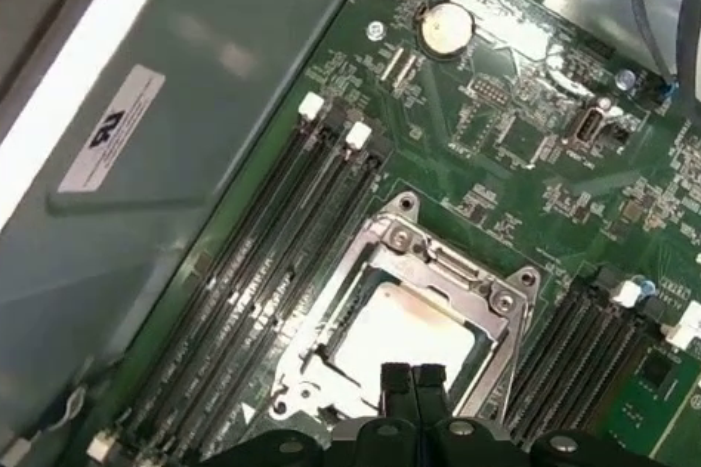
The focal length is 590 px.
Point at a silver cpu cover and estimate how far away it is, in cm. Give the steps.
Position in the image: (404, 299)
Opposite edges: (322, 292), (491, 394)
Size in pixels = sqrt((491 - 322)**2 + (394 - 292)**2) = 197 px
Actual size ~ 7.6 cm
Depth = focal length * actual size / size in pixels = 590 * 7.6 / 197 = 22.8 cm
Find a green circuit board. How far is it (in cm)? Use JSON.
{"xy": [651, 201], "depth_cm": 23.0}
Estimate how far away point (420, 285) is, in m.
0.222
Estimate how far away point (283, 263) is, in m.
0.229
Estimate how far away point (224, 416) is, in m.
0.228
